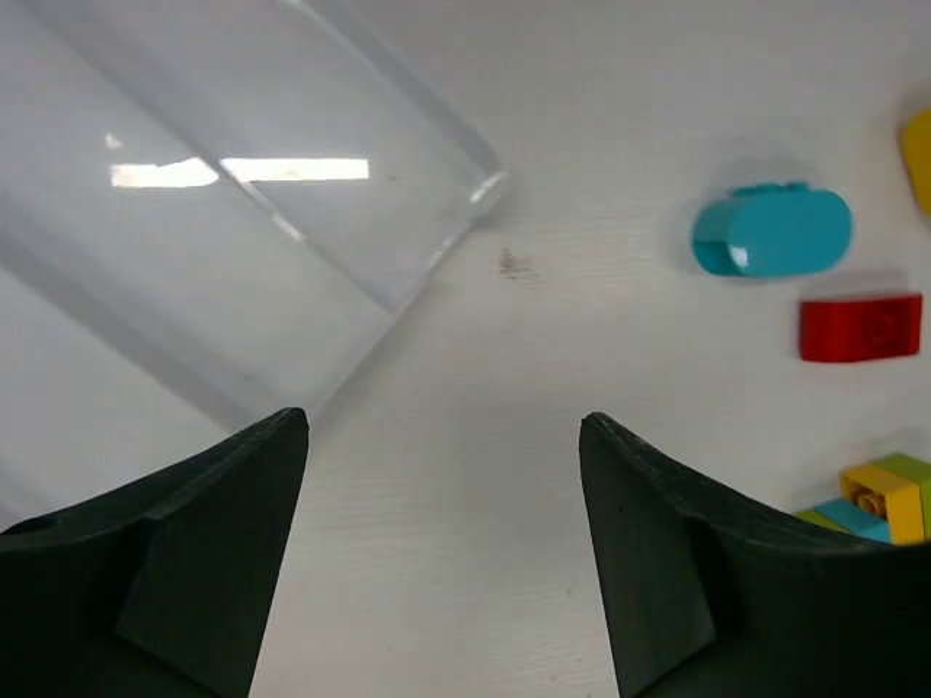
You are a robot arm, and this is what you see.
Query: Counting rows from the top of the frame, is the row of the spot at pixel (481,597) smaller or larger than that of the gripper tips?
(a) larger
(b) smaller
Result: (a) larger
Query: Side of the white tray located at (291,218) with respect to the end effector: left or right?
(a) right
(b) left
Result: (b) left
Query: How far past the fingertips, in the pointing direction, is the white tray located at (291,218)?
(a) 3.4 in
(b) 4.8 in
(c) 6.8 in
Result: (b) 4.8 in
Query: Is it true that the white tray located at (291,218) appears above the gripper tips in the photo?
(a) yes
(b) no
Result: (a) yes
